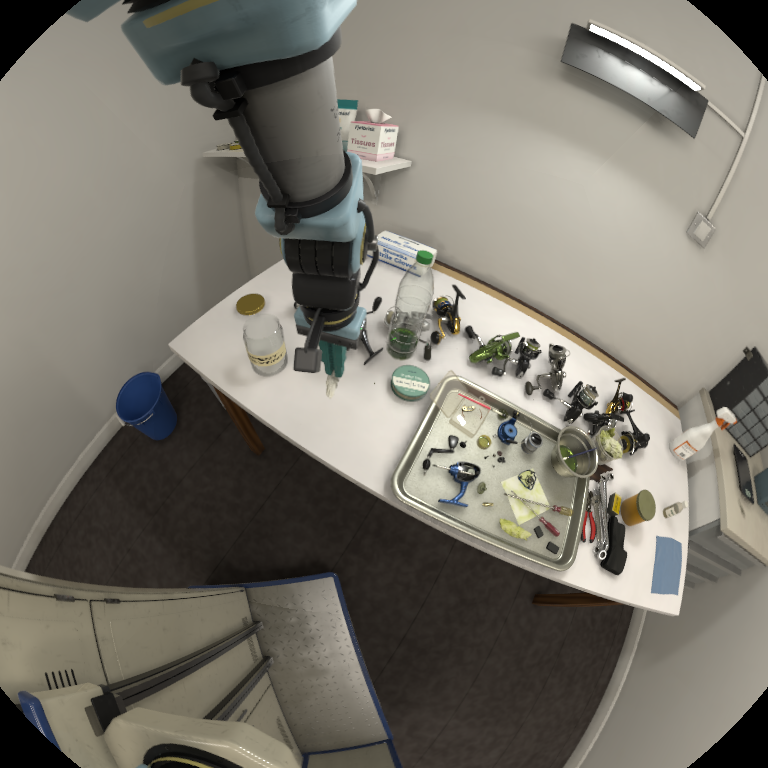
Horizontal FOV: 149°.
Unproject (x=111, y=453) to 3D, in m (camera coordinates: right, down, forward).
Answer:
(-1.470, 0.375, 1.076)

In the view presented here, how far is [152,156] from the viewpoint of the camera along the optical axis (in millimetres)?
681

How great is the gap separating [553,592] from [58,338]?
8.233 ft

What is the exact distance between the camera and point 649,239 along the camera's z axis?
56.3 centimetres

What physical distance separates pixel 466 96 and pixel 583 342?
3.009ft

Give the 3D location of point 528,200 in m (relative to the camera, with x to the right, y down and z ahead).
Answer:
(0.451, -0.573, 0.720)

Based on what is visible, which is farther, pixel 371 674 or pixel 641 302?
pixel 371 674

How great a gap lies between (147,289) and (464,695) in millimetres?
2328

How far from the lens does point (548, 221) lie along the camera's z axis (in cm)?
73.2

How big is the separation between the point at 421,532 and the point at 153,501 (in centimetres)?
125.9

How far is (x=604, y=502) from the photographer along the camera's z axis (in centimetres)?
53.9

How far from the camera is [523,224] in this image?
0.786 meters

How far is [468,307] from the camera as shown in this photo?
880 mm

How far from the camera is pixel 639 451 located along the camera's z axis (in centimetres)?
64.5

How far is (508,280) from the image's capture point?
957 millimetres

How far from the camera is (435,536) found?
1.154 m

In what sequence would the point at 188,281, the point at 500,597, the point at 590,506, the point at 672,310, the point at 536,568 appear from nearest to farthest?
the point at 536,568 → the point at 590,506 → the point at 672,310 → the point at 500,597 → the point at 188,281

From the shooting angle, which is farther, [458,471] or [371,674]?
[371,674]

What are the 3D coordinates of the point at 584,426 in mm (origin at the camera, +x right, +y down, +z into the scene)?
(547, 116, 671)

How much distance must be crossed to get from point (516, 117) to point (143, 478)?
2063 mm

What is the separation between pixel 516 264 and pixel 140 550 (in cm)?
196.0

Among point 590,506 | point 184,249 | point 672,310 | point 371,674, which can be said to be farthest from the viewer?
point 184,249

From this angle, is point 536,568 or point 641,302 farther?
point 641,302
